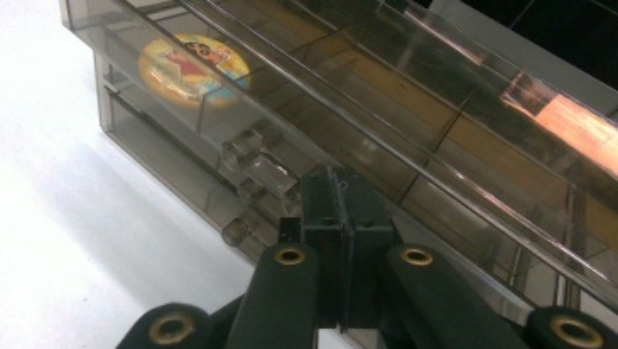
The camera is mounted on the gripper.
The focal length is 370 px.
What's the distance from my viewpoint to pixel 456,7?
approximately 1.453 m

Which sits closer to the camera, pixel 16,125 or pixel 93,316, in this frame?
pixel 93,316

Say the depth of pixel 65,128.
approximately 0.199 m

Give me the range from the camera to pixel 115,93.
approximately 0.178 m

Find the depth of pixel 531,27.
approximately 1.477 m

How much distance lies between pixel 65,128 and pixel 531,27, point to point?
approximately 1.719 m

